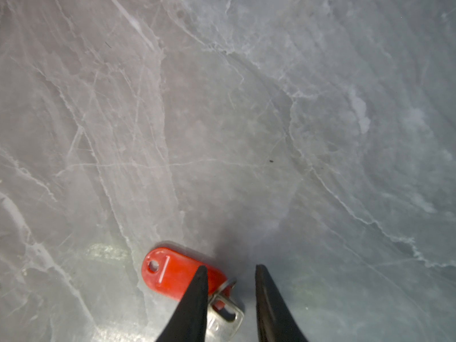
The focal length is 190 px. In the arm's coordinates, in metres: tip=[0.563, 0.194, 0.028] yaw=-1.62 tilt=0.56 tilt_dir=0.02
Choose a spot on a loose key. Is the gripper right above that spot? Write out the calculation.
Loose key: at (227, 316)
Spot straight below the gripper: (229, 265)
Offset right in the picture ~ -0.002 m
Offset up in the picture ~ -0.024 m
Picture right, in the arm's axes = (cos(yaw), sin(yaw)) = (cos(-1.62), sin(-1.62)) = (-0.049, -0.999)
Picture up, in the arm's axes = (-sin(yaw), cos(yaw)) = (0.999, -0.049)
Move = offset right * picture right + offset up * picture up = -0.002 * (-0.049, -0.999) + (-0.024) * (0.999, -0.049) = (-0.024, 0.003) m
Target = tip + move = (0.563, 0.194) + (-0.024, 0.003) = (0.539, 0.197) m
Distance to move = sqrt((-0.024)**2 + 0.003**2) = 0.024 m
Lined up (within 0.02 m)? 0.024 >= 0.02, so no
